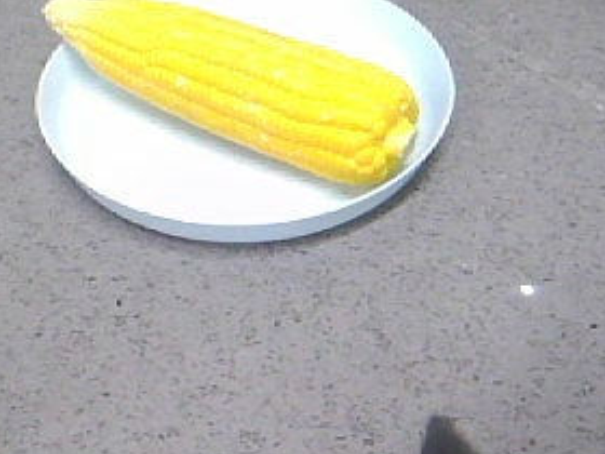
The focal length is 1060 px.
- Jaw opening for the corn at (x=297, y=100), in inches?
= 1.8
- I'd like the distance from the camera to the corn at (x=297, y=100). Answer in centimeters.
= 42.2
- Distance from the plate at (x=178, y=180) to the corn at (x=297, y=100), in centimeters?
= 6.3
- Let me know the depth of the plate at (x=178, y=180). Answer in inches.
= 17.7
